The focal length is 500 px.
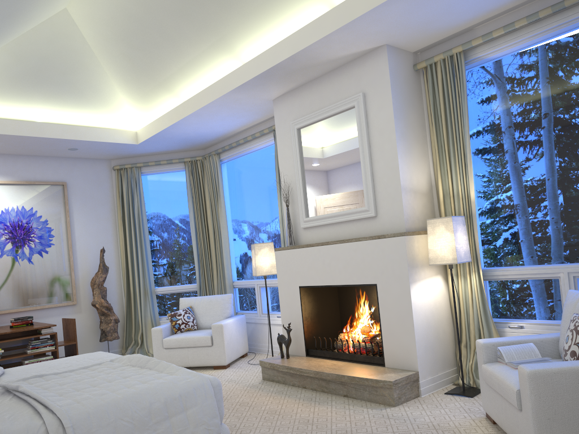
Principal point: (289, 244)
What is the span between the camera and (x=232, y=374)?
4.69 metres

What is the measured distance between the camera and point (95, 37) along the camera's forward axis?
4623 millimetres

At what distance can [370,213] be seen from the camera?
3.78m

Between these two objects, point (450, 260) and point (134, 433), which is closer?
point (134, 433)

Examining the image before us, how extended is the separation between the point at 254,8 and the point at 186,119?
5.16ft

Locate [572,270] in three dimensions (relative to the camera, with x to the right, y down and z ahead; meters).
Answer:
(1.75, 0.16, 3.10)

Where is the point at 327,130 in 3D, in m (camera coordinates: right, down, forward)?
(0.31, -0.93, 4.10)

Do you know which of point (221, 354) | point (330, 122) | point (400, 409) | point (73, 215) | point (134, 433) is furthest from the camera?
point (73, 215)

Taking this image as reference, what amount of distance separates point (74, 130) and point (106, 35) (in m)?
1.20

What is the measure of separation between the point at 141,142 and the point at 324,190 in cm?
259

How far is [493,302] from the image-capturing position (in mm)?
3525

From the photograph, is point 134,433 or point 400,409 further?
point 400,409

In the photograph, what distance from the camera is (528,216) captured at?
3.36 meters

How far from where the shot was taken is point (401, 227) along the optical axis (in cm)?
360

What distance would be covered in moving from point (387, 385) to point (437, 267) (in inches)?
38.0

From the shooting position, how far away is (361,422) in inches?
119

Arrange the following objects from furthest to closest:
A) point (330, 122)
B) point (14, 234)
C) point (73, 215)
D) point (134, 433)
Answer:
point (73, 215) → point (14, 234) → point (330, 122) → point (134, 433)

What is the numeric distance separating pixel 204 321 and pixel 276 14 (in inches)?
125

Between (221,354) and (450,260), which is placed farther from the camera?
(221,354)

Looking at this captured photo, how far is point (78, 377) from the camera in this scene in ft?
8.07

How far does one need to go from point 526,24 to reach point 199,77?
2.78m

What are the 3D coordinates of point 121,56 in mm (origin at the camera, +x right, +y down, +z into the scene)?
(-1593, -1779, 4758)

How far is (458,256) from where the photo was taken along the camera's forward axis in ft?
10.9
